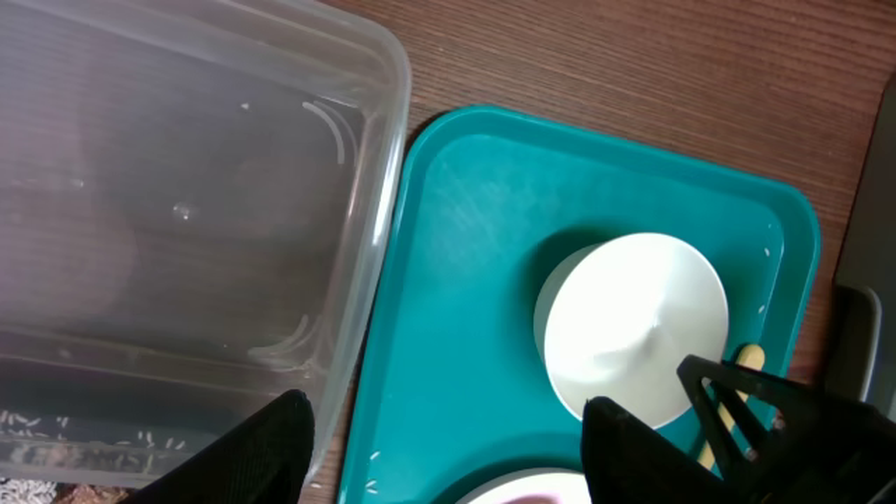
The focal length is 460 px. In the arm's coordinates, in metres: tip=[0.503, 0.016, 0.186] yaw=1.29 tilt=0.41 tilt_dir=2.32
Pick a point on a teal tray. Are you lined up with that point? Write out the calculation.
Teal tray: at (527, 188)
Spot straight below the gripper: (381, 279)
Offset right in the picture ≈ 0.091 m
Offset up in the picture ≈ 0.054 m
Picture right, in the arm's axes = (cos(yaw), sin(yaw)) = (cos(1.29), sin(1.29)) = (0.277, 0.961)
Picture up, in the arm's axes = (-sin(yaw), cos(yaw)) = (-0.961, 0.277)
Move = offset right · picture right + offset up · picture up = 0.091 · (0.277, 0.961) + 0.054 · (-0.961, 0.277) = (-0.027, 0.102) m
New position = tip + move = (0.503, 0.016) + (-0.027, 0.102) = (0.476, 0.118) m
Length of the move = √((-0.027)² + 0.102²) = 0.106 m
Lined up (within 0.02 m)? 0.106 ≥ 0.02, so no
